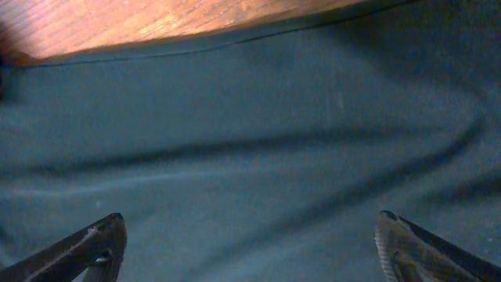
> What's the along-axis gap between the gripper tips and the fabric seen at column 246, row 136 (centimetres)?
Approximately 10.4 centimetres.
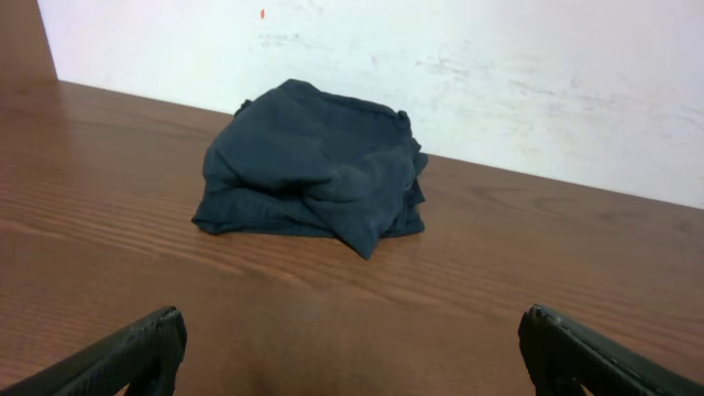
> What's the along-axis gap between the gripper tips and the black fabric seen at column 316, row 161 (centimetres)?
Approximately 25.6 centimetres.
